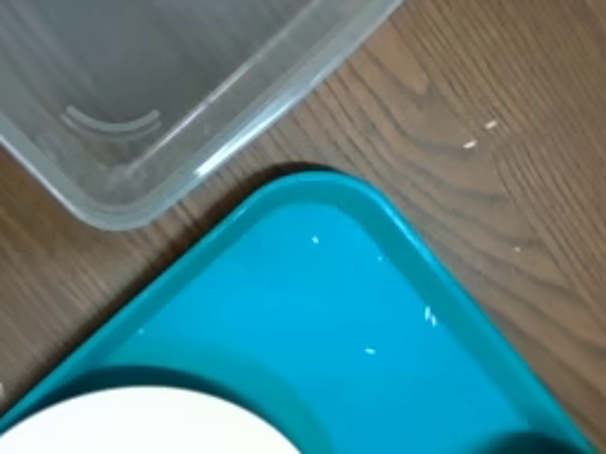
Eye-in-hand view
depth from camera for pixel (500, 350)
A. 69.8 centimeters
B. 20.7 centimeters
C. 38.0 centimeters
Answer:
C. 38.0 centimeters
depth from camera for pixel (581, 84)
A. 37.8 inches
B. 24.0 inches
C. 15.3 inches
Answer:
C. 15.3 inches
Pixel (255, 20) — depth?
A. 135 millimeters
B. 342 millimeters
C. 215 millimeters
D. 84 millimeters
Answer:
B. 342 millimeters
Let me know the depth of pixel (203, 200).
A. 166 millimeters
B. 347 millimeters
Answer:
B. 347 millimeters
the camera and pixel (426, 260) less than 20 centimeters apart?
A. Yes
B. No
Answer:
B. No
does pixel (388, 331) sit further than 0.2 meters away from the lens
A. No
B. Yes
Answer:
B. Yes
